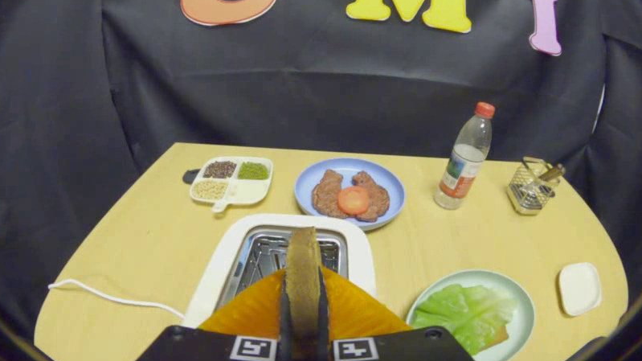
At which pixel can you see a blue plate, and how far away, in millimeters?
(390, 185), 523 millimeters

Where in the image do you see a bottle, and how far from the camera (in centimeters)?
(468, 158), 40.4 centimeters

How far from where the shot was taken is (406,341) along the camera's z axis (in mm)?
66

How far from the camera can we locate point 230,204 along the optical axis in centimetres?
46.6

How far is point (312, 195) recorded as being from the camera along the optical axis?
19.44 inches

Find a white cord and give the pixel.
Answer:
(108, 297)

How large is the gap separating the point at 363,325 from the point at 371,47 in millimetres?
695

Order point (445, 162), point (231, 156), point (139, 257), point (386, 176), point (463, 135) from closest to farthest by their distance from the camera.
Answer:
point (139, 257), point (463, 135), point (386, 176), point (231, 156), point (445, 162)

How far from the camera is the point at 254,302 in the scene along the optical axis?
4.05 inches

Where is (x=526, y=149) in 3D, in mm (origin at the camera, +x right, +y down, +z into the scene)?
(779, -108, 735)

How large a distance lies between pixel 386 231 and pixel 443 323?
0.713ft

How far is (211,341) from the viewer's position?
0.063 meters

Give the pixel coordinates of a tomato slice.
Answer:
[354,200]

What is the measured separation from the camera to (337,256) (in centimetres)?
19.9

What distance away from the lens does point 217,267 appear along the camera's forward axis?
172 mm

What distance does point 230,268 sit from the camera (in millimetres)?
172

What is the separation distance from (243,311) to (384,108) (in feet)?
2.284

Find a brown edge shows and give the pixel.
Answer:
[493, 340]

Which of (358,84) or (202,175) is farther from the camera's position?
(358,84)

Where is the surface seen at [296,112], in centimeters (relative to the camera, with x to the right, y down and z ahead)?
(-6.9, -21.7, 69.7)

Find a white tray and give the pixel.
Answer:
(262,186)

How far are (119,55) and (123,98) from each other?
0.520ft

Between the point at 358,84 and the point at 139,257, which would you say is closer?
the point at 139,257
